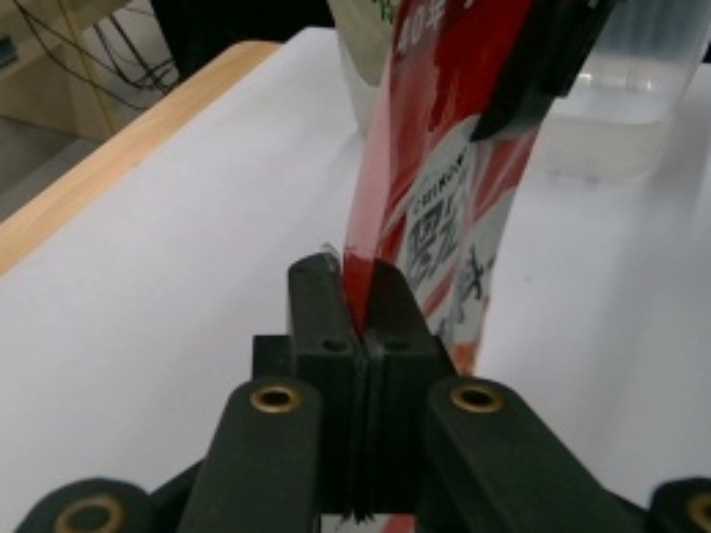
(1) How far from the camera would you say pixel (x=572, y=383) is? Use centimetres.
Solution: I'd say 30.8 centimetres.
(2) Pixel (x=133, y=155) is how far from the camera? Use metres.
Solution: 0.538 metres from the camera.
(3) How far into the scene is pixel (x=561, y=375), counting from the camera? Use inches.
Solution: Approximately 12.3 inches.
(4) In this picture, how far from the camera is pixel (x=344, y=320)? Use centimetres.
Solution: 9.1 centimetres, roughly.
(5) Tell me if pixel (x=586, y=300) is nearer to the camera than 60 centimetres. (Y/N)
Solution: Y.
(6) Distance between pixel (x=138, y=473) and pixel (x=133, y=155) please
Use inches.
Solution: Around 13.4 inches.
